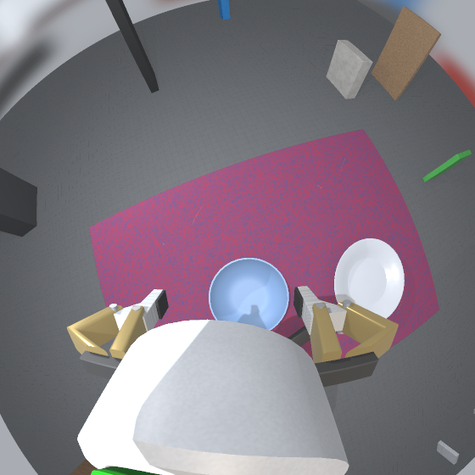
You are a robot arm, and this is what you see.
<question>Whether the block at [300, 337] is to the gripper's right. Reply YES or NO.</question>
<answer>YES</answer>
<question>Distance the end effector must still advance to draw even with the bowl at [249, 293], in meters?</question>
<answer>0.282 meters</answer>
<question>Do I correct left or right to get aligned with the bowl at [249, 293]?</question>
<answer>right</answer>
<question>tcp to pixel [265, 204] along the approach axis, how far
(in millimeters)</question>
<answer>366 millimeters</answer>
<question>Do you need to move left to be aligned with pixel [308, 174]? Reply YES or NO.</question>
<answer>NO</answer>
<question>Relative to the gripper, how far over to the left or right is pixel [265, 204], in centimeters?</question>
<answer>right by 6.1 centimeters</answer>
